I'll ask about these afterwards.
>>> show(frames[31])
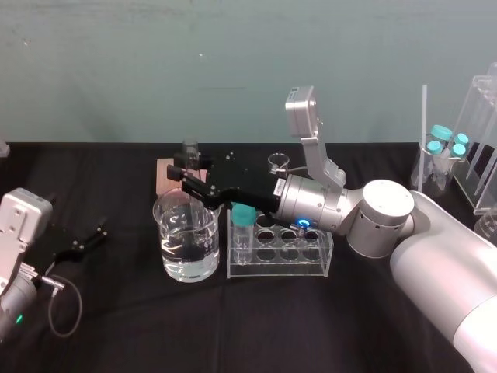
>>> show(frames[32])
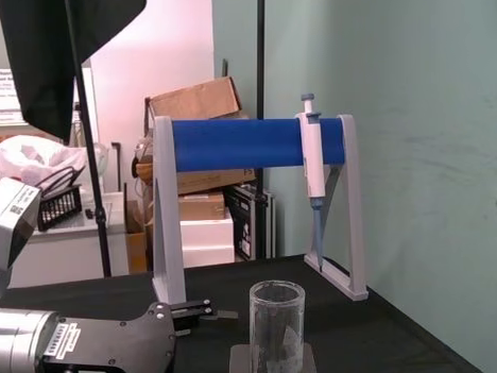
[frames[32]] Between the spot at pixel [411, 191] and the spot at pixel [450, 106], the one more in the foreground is the spot at pixel [450, 106].
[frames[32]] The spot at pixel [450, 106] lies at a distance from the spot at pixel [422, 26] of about 19.5 cm.
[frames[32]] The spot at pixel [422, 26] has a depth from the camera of 91.0 cm.
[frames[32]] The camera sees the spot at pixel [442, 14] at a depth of 86.0 cm.
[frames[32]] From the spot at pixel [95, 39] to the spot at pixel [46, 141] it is 48.6 cm.
